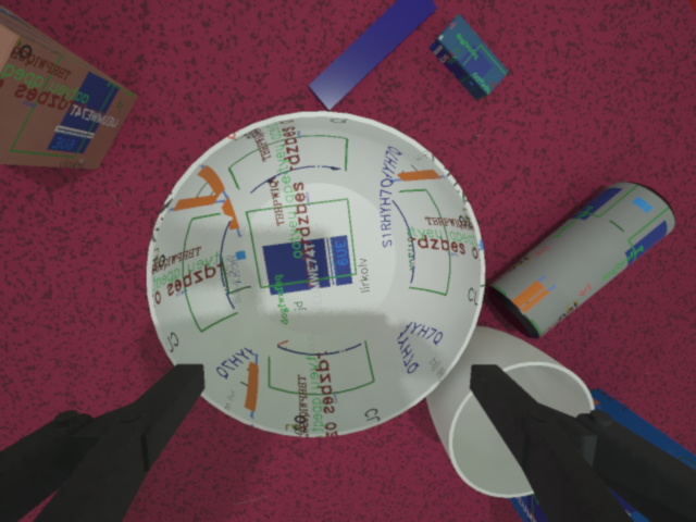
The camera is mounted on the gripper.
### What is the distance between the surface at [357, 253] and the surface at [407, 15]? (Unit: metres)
0.171

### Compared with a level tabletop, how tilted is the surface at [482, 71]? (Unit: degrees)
0

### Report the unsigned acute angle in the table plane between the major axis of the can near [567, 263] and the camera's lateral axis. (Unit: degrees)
40

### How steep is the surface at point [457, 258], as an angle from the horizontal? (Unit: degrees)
75

